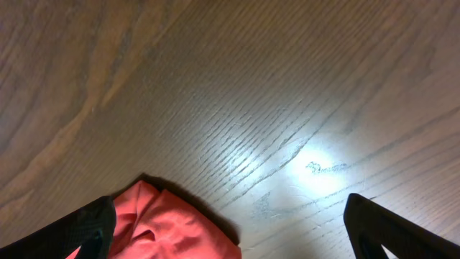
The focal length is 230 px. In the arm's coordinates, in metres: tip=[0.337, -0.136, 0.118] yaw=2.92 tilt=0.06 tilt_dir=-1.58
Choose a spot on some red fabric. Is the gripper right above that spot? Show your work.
Red fabric: at (163, 230)
Spot straight below the gripper: (230, 115)
Gap right in the image ≈ -0.067 m
Gap up in the image ≈ -0.117 m
Image right, in the arm's axes = (cos(yaw), sin(yaw)) = (cos(2.92), sin(2.92)) = (-0.976, 0.220)
Image up, in the arm's axes = (-sin(yaw), cos(yaw)) = (-0.220, -0.976)
Move = gap right × image right + gap up × image up = -0.067 × (-0.976, 0.220) + (-0.117) × (-0.220, -0.976) = (0.091, 0.099) m
Goal = tip + move = (0.337, -0.136) + (0.091, 0.099) = (0.428, -0.037) m
Length of the move = √(0.091² + 0.099²) = 0.134 m
Lined up (within 0.02 m)? 0.134 ≥ 0.02, so no
